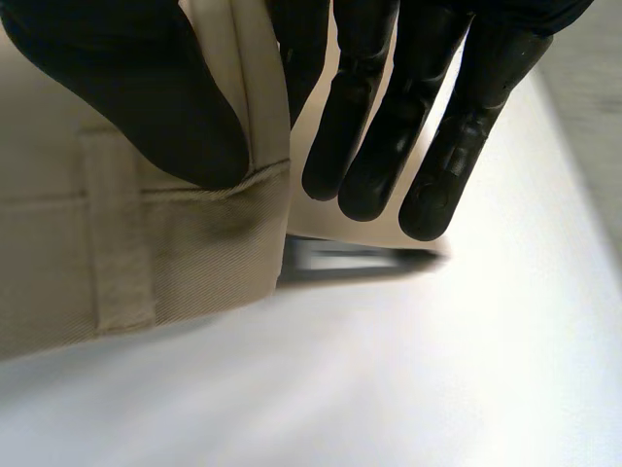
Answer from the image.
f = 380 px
Give me the depth of the surface at (x=556, y=193). In millimetres, please. Leave out the unit.

538

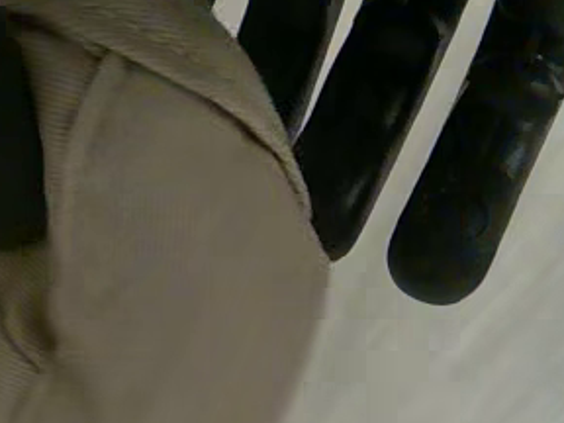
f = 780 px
Give me the depth of the surface at (x=439, y=386). In millimetres, please. Leave out the unit.

503

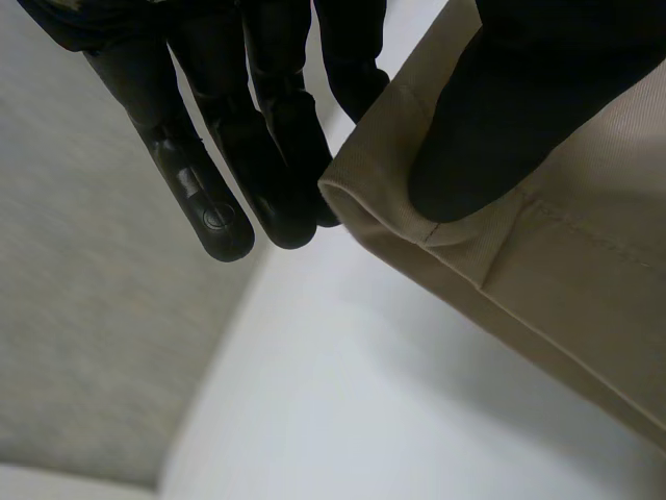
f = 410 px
Give me the depth of the surface at (x=122, y=161). In millimetres, please. Leave out the unit.

580

